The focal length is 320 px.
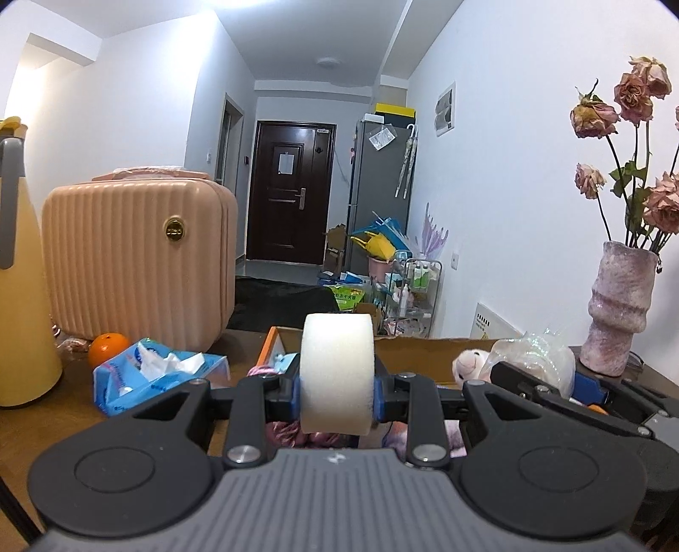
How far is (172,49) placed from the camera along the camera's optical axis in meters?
1.980

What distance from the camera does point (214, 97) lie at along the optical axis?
2.583m

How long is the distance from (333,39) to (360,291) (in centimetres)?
262.8

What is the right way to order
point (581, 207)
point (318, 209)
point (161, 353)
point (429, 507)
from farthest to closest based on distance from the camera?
point (318, 209) → point (581, 207) → point (161, 353) → point (429, 507)

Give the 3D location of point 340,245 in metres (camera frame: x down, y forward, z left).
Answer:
(-0.500, 4.158, -0.029)

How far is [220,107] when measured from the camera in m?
2.813

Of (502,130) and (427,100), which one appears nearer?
(502,130)

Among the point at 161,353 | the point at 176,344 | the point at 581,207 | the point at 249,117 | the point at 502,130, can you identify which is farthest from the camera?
the point at 249,117

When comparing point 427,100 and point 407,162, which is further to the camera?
point 407,162

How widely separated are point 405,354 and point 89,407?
0.386 m

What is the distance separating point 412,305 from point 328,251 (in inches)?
100.44

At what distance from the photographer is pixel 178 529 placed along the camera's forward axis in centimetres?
3.4

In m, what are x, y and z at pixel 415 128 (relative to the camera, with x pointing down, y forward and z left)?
(-1.483, 2.726, -0.741)

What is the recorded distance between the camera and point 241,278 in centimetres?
123.6

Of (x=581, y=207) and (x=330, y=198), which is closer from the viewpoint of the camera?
(x=581, y=207)

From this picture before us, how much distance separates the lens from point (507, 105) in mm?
1161

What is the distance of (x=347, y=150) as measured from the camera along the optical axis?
173.06 inches

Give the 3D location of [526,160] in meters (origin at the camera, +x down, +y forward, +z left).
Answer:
(-0.508, 1.070, -0.772)

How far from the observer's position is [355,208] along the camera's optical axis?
290.7cm

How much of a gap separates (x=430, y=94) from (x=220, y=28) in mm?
2117

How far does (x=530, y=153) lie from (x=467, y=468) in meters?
1.357

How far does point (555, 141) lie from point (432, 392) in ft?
3.972

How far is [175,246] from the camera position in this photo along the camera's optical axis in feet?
1.113
